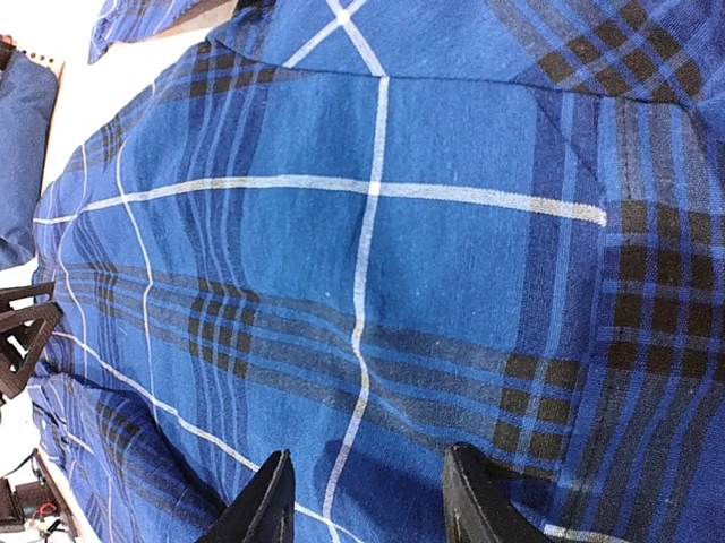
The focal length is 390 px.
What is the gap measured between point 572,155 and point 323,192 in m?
0.066

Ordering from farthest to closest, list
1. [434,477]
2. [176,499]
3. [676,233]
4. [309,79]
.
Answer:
[176,499] → [309,79] → [434,477] → [676,233]

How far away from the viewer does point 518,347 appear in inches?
3.05

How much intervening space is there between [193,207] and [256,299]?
0.045 m

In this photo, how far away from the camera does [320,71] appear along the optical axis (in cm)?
10.8

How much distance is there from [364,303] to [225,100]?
0.308 ft

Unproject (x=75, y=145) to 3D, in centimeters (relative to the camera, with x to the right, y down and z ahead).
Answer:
(-28.3, -12.2, 29.1)

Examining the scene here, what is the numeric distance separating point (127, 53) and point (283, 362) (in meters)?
0.283

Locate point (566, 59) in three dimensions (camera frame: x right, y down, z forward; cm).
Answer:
(4.7, -4.9, 7.2)

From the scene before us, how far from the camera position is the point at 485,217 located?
0.081 m

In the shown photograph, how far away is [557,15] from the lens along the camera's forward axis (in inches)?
2.84

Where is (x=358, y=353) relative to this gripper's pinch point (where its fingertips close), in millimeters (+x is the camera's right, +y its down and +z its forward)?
(-3, -30, 9)

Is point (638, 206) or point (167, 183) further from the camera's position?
point (167, 183)

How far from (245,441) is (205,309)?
52 millimetres

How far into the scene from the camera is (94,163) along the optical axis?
21.2cm

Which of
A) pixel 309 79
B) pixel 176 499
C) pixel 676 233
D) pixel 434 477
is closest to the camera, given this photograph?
pixel 676 233

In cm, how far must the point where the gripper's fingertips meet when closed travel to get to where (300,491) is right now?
3.2

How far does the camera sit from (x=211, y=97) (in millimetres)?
133

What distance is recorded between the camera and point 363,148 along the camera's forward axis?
100 mm

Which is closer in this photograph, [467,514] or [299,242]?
[467,514]

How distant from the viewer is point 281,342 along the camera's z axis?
0.389 feet

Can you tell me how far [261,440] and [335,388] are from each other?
1.49 inches

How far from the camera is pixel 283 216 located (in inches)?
4.46

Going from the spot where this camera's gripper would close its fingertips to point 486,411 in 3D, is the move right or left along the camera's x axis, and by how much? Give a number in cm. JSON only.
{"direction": "right", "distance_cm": 2.6}

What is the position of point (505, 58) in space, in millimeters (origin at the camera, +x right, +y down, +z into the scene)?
(34, -51, 79)

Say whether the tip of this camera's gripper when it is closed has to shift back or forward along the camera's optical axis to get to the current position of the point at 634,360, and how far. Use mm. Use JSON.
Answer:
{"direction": "back", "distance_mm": 28}

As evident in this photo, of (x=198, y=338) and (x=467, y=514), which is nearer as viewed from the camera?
(x=467, y=514)
